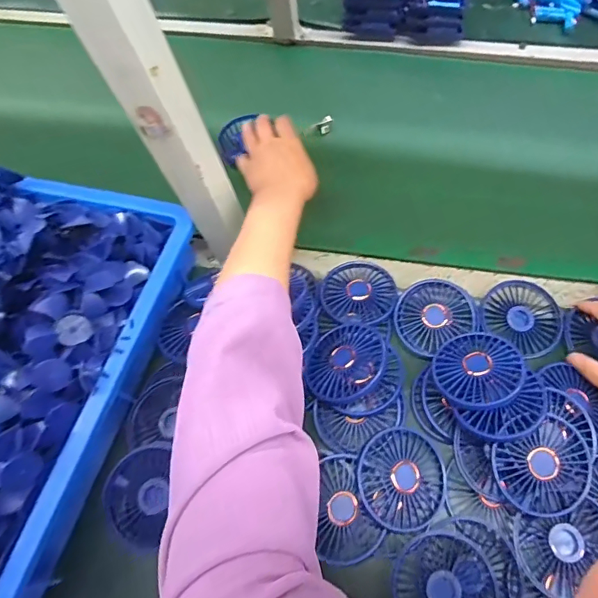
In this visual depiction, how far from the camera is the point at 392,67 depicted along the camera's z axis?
65.2 cm

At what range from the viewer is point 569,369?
0.447m

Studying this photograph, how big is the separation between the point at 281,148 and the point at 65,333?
0.289 meters

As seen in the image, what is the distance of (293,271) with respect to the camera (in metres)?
0.547

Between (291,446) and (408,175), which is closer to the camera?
(291,446)

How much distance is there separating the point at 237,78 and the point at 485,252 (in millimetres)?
474

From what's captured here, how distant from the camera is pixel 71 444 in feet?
1.430

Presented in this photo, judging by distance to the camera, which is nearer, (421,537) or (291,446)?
(291,446)

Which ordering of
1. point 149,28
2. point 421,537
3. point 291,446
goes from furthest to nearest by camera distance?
1. point 421,537
2. point 149,28
3. point 291,446

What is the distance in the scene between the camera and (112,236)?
52.1 cm

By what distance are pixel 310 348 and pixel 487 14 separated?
0.654 metres

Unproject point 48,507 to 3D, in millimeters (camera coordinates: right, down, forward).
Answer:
(-203, 170, 422)

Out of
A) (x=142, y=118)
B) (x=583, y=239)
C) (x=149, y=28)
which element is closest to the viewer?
(x=149, y=28)

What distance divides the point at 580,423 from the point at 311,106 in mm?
538

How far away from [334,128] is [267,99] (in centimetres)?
11.8

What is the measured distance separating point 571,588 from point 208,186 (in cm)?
47.9

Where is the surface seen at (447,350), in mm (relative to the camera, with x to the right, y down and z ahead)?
(155, 52, 458)

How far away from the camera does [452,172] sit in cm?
65.5

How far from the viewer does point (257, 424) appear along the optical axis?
279mm

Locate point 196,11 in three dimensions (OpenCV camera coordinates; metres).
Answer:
(-0.173, -0.498, 0.786)

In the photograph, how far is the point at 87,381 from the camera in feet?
1.469

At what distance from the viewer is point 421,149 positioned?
2.152 feet
